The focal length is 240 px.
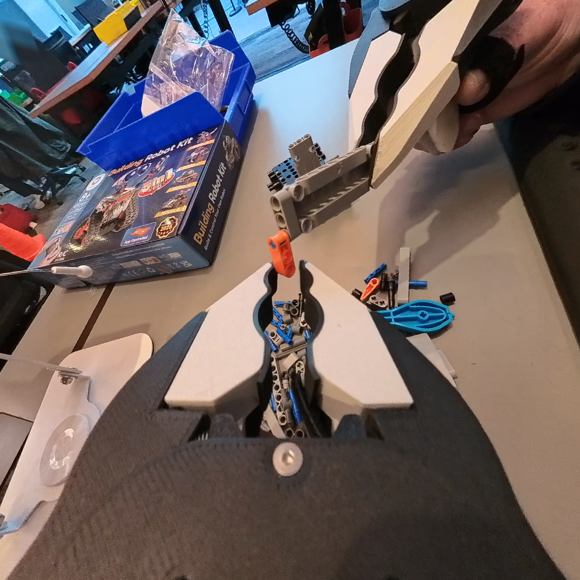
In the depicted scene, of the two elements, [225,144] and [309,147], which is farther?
[225,144]

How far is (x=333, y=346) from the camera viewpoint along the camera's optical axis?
0.261ft

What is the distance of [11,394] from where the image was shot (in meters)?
0.344

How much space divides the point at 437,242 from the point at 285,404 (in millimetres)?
188

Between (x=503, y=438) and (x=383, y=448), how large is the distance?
0.151 meters

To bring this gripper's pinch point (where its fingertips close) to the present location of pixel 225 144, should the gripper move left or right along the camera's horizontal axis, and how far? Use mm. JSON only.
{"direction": "left", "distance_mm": 95}

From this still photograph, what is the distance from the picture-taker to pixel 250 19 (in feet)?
11.302

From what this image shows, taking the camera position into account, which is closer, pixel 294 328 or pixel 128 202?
pixel 294 328

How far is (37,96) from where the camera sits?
2072 millimetres

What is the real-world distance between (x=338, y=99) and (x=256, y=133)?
0.482ft

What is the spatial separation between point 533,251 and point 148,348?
1.224 ft

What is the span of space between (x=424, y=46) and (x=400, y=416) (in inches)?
7.28

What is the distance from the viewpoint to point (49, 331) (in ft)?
1.254

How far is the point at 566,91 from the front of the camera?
7.30 inches

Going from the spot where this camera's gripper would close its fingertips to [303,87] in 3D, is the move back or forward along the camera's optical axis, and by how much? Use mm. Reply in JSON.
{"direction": "forward", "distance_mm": 295}

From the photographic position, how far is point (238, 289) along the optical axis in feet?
0.353

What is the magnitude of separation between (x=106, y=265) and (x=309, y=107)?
399mm

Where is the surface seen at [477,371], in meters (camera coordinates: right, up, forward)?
(0.125, -0.054, 0.162)

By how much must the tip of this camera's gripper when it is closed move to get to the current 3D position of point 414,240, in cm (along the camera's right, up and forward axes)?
(11.5, 3.1, 7.2)

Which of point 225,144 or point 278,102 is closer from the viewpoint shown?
point 225,144

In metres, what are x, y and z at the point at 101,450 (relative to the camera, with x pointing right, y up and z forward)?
(-0.042, -0.036, 0.054)

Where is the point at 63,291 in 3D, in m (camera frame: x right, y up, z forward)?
(-0.395, -0.002, 0.425)

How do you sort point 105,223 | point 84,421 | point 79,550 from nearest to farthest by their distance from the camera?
point 79,550 < point 84,421 < point 105,223

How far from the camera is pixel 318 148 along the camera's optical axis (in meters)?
0.309

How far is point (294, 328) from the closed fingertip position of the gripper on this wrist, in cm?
8.5

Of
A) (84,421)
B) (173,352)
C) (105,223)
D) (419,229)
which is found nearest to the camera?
(173,352)

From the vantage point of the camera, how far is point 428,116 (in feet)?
0.427
